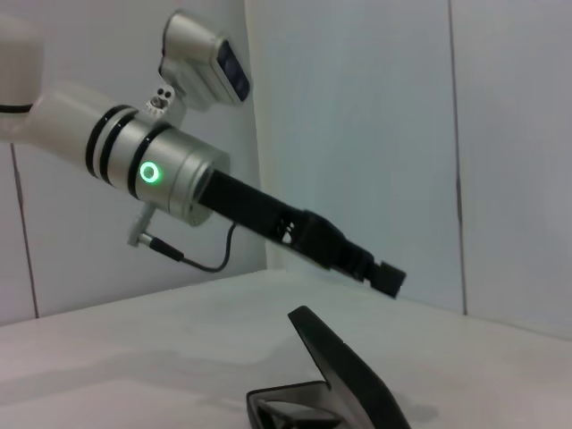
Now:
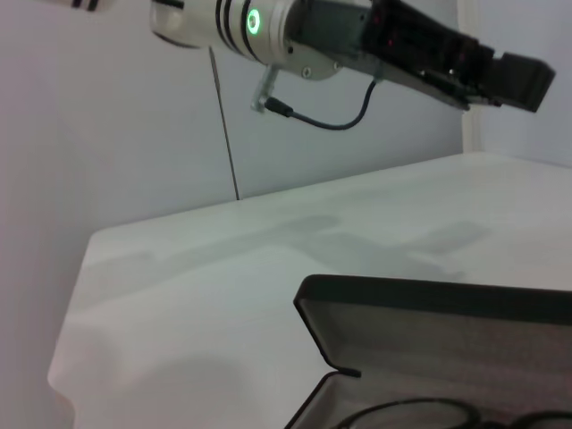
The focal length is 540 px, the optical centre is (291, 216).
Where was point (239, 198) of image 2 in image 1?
[38, 316]
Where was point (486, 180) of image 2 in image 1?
[282, 296]
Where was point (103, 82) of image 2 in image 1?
out of view
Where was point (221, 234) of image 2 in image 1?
[11, 356]
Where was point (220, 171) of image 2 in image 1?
[18, 287]
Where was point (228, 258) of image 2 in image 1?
[15, 382]
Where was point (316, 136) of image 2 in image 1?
[127, 252]
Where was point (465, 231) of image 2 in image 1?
[256, 344]
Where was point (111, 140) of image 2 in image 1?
out of view
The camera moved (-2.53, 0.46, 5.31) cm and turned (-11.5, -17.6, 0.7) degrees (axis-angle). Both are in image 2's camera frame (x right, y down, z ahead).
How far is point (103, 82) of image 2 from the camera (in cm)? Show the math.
Same point in image 1: out of view, so can't triangulate
Depth ≈ 68.0 cm
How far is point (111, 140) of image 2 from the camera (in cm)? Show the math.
Same point in image 1: out of view, so can't triangulate
Depth ≈ 70.7 cm
